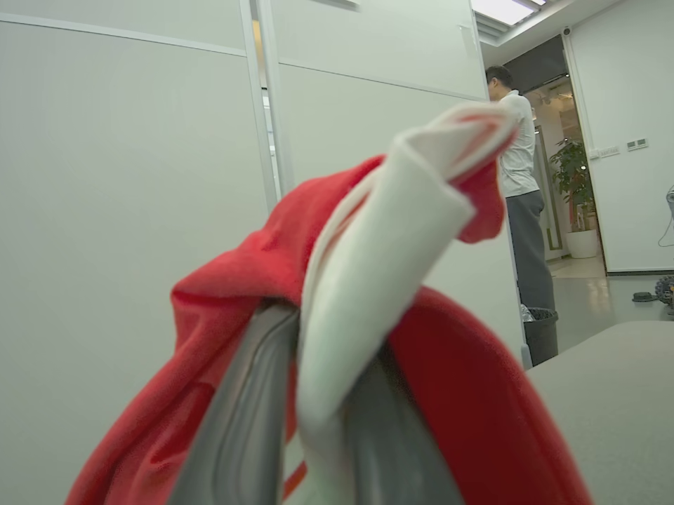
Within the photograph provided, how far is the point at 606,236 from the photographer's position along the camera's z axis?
383.8cm

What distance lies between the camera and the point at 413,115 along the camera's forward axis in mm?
1211

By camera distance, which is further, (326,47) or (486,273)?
(486,273)

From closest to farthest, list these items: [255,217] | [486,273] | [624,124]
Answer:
[255,217] → [486,273] → [624,124]

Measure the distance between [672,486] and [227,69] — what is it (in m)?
1.093

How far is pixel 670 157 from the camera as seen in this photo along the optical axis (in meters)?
3.234

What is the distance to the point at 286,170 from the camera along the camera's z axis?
901 millimetres

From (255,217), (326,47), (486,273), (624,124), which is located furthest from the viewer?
(624,124)

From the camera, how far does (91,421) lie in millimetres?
601

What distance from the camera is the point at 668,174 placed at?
3268mm

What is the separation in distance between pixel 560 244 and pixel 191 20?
16.747 ft

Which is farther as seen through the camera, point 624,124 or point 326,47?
point 624,124

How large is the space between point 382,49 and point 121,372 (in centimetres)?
121.7

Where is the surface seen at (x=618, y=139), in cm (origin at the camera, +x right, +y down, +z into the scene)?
(284.8, -114.2, 359.1)

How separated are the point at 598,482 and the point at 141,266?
819mm

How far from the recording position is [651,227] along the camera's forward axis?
3.446 m

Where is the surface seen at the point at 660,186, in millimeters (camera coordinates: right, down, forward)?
(3026, -622, 3340)

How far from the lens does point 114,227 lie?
0.649 meters

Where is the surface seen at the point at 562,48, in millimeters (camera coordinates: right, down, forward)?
(2549, -2312, 3935)

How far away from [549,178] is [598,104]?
1017mm

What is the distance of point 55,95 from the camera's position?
1.963ft

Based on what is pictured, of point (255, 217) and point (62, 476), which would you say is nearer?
point (62, 476)

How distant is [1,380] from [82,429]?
0.542 feet
